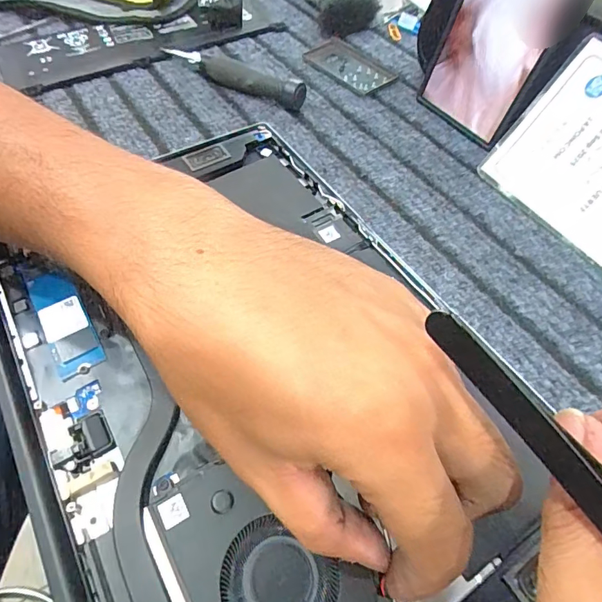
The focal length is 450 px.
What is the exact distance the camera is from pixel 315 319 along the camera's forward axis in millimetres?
119

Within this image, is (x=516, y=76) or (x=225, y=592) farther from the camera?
(x=516, y=76)

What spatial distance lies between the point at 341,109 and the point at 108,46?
227 mm

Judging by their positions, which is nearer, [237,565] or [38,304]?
[237,565]

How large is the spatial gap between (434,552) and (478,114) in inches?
12.02

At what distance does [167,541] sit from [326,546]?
0.068 meters

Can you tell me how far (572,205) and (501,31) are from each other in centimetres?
12.8

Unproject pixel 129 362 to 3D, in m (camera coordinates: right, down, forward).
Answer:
(-0.083, 0.030, 0.215)

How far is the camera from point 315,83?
377 millimetres

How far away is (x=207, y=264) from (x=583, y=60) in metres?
0.278

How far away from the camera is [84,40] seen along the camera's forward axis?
1.327 ft

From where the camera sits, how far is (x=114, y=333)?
8.77 inches

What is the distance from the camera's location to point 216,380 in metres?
0.120

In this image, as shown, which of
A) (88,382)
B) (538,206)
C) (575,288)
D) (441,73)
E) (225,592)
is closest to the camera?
(225,592)

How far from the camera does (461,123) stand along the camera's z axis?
338 millimetres

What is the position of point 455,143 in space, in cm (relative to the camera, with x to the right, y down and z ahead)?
(11.5, -11.8, 33.4)

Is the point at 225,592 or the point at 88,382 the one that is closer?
the point at 225,592

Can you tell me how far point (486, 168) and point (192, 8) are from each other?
1.060ft

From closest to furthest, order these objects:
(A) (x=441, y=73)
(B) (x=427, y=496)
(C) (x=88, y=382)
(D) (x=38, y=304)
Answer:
1. (B) (x=427, y=496)
2. (C) (x=88, y=382)
3. (D) (x=38, y=304)
4. (A) (x=441, y=73)

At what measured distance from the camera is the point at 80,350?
0.216 m

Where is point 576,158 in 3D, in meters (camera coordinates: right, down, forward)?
(0.169, -0.087, 0.276)

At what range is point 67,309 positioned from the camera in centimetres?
22.9

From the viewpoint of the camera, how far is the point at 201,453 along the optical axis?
0.191 m
